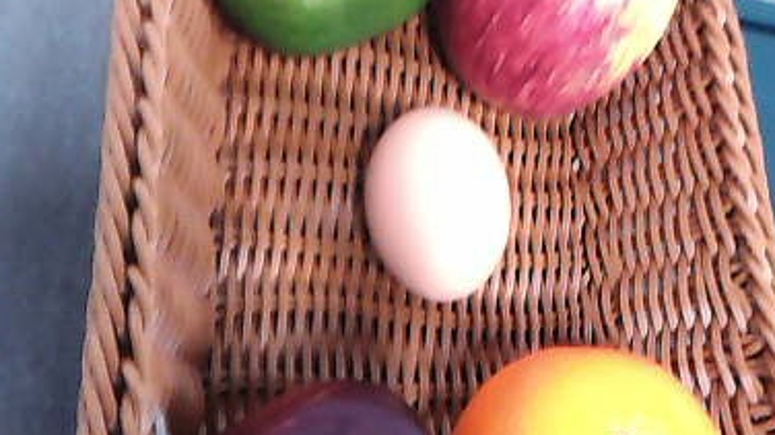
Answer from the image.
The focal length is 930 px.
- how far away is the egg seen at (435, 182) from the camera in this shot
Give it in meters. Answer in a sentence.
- The egg seen at (435, 182) sits 0.269 meters from the camera.
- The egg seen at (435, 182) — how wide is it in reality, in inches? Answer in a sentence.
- The egg seen at (435, 182) has a width of 1.7 inches.
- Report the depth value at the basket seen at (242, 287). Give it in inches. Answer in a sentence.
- Along the camera's viewing axis, the basket seen at (242, 287) is 10.8 inches out.
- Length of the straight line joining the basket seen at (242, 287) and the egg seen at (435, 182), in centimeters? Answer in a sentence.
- Between the basket seen at (242, 287) and the egg seen at (435, 182), the distance is 6.5 centimeters.
